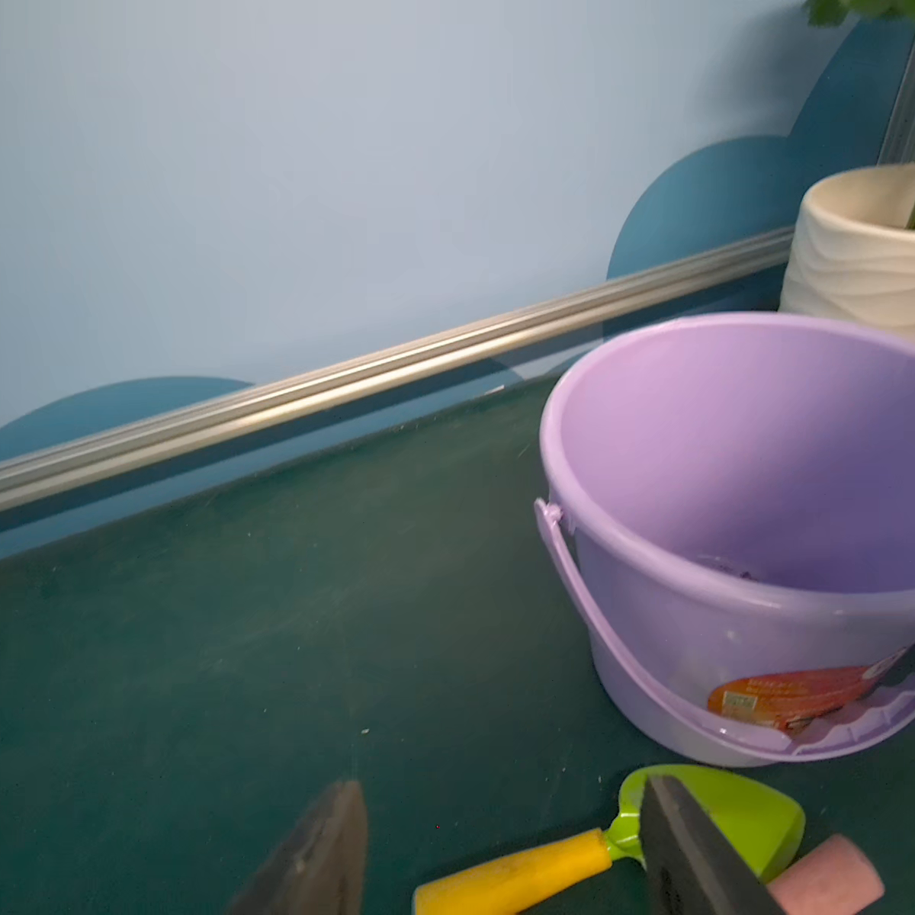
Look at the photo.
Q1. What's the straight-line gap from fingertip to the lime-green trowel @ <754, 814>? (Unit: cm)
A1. 23.5

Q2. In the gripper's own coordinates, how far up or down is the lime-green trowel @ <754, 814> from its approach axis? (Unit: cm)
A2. down by 16.7

